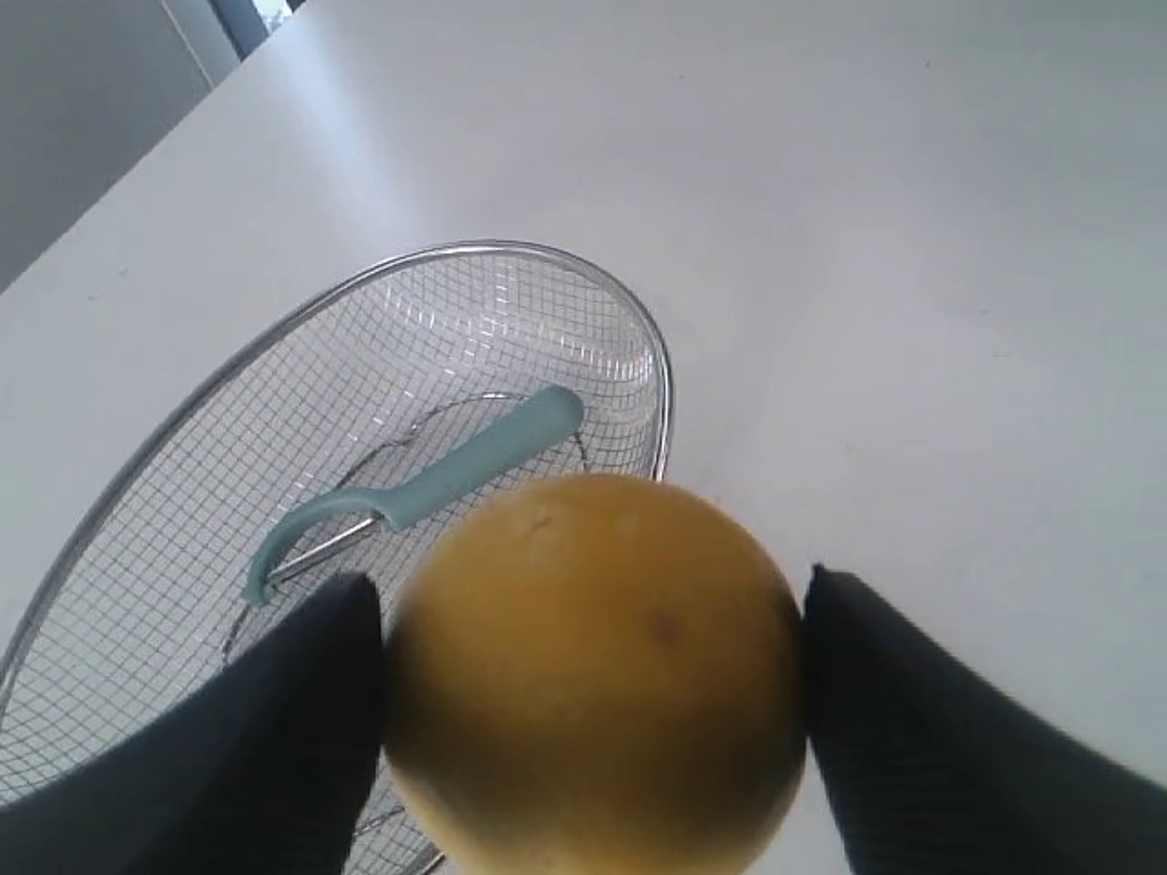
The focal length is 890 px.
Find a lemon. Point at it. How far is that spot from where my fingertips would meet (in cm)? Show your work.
Where the fingertips would meet: pixel (592, 636), depth ≈ 12.0 cm
Lemon: pixel (593, 677), depth ≈ 9.9 cm
Ahead = object depth − fingertip depth = 9.9 − 12.0 = -2.1 cm
Right of the fingertips ≈ 0.0 cm
Down from the fingertips ≈ -0.1 cm
Distance = √(ahead² + right² + down²) = √((-2.1)² + 0.0² + (-0.1)²) = 2.1 cm
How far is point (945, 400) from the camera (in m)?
0.39
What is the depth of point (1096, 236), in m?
0.43
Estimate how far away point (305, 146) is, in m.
0.58
